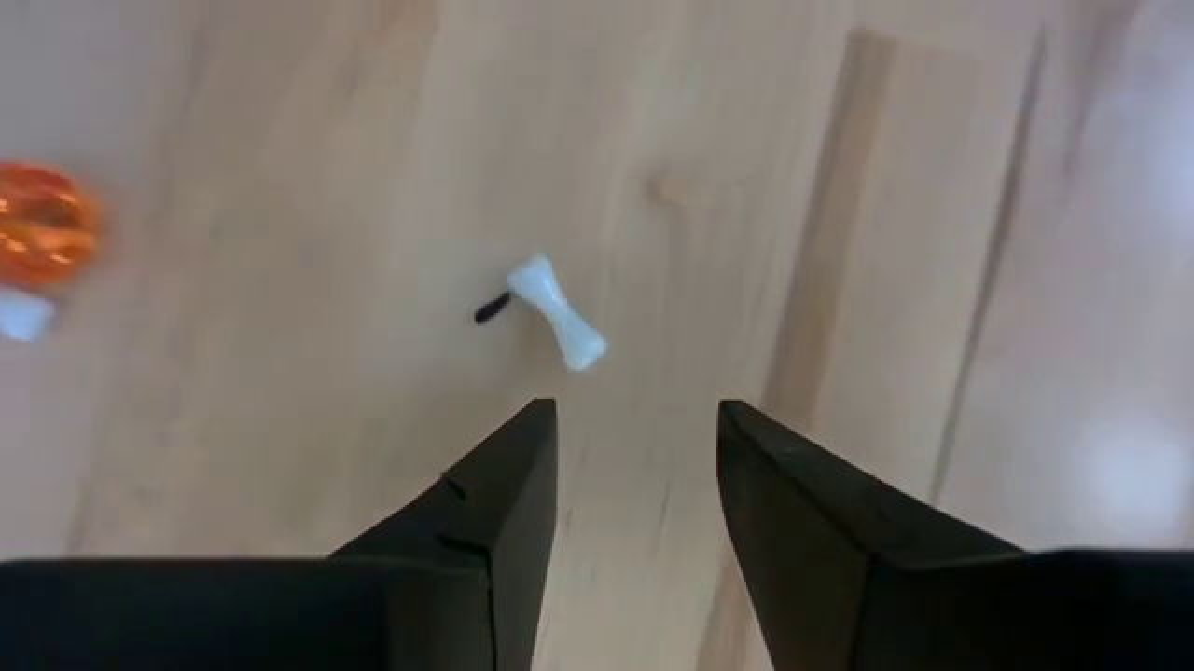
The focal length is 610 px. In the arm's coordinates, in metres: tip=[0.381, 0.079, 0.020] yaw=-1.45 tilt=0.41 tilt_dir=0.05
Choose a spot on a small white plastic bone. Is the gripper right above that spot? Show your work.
Small white plastic bone: at (558, 312)
Where the gripper would land: (638, 423)
Offset right in the image ~ -0.017 m
Offset up in the image ~ 0.024 m
Image right, in the arm's axes = (cos(yaw), sin(yaw)) = (cos(-1.45), sin(-1.45)) = (0.121, -0.993)
Image up, in the arm's axes = (-sin(yaw), cos(yaw)) = (0.993, 0.121)
Move = offset right * image right + offset up * image up = -0.017 * (0.121, -0.993) + 0.024 * (0.993, 0.121) = (0.022, 0.020) m
Target = tip + move = (0.381, 0.079) + (0.022, 0.020) = (0.403, 0.099) m
Length of the move = sqrt(0.022**2 + 0.020**2) = 0.030 m
Lined up (within 0.02 m)? 0.030 >= 0.02, so no
